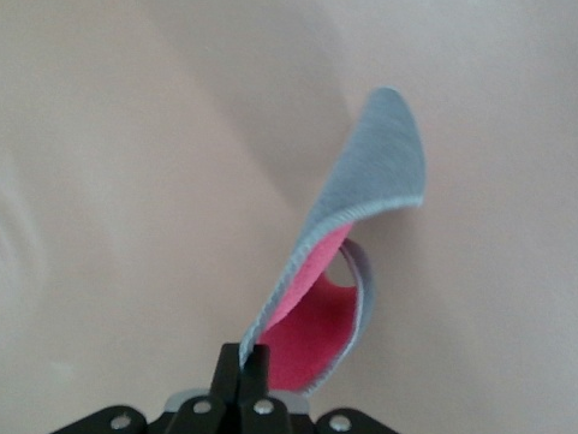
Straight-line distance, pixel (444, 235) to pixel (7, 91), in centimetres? ~50.6 cm
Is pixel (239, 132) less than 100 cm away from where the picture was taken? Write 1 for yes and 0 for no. 1
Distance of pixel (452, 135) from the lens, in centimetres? I'd say 42.4 cm.
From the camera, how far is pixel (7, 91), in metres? Around 0.522 m.
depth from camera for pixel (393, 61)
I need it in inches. The depth is 16.5 in.
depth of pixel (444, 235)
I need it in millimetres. 448 mm from the camera.
